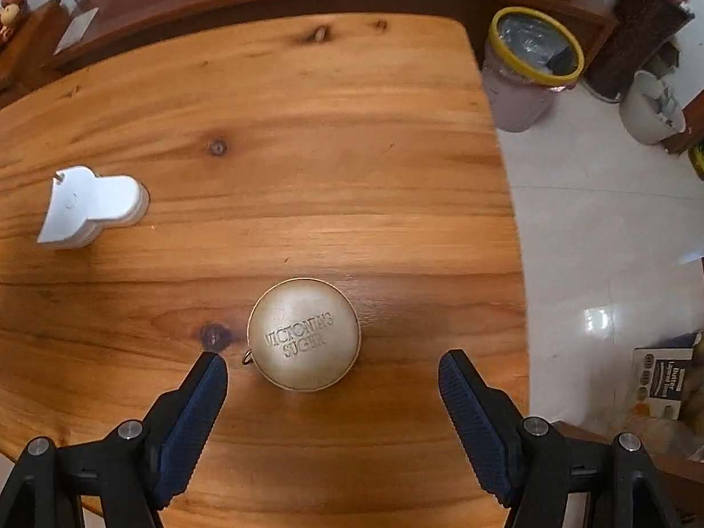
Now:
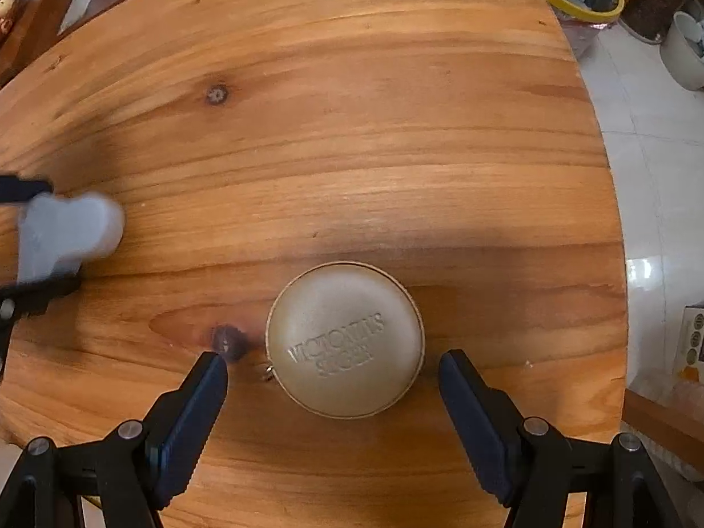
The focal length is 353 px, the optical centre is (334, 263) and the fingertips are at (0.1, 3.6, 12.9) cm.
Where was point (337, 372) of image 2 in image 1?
[298, 354]
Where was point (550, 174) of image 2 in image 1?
[461, 222]
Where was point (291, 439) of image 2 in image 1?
[259, 414]
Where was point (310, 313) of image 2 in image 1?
[281, 311]
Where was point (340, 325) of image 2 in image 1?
[302, 320]
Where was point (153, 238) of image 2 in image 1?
[161, 254]
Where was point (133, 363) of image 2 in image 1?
[132, 354]
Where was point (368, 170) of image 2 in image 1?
[327, 216]
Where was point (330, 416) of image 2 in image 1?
[291, 389]
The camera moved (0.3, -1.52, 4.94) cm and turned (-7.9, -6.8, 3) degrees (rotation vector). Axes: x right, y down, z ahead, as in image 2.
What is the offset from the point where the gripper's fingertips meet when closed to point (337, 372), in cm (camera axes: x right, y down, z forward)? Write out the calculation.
Match in image 1: (298, 354)
Lens distortion: small
Corrected for the turn = (298, 354) rotated by (7.9, 6.8, -3) degrees = (344, 304)
Disparity in y = 304 - 372 = -68 px
Pixels from centre = 304 - 263 = 41 px
Depth = (focal length * move down - pixels from centre * move ahead) / disparity = (353 * (-1.52) - 41 * 4.94) / (-68) = (-536.56 - 202.54) / (-68) = -739.1 / (-68) = 10.9 cm
Right of the camera = (x - centre x) * depth / focal length = (337 - 334) * 10.9 / 353 = 0.1 cm
Down from the camera = (y - centre y) * depth / focal length = (372 - 263) * 10.9 / 353 = 3.4 cm
Offset = (right, down, depth) - fingertips = (0.1, 3.4, 10.9) - (0.1, 3.6, 12.9) = (0.0, -0.2, -2.0) cm
Between the fingers? yes
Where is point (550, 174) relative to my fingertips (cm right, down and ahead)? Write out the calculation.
Match in image 1: (461, 222)
Lens distortion: too large to triangulate
Estimated depth: about 11.6 cm
Right of the camera: about 8.4 cm
Down from the camera: about -3.5 cm
Offset = (right, down, depth) - fingertips = (8.4, -3.5, 11.6) - (0.1, 3.6, 12.9) = (8.3, -7.1, -1.3) cm
Between the fingers? no
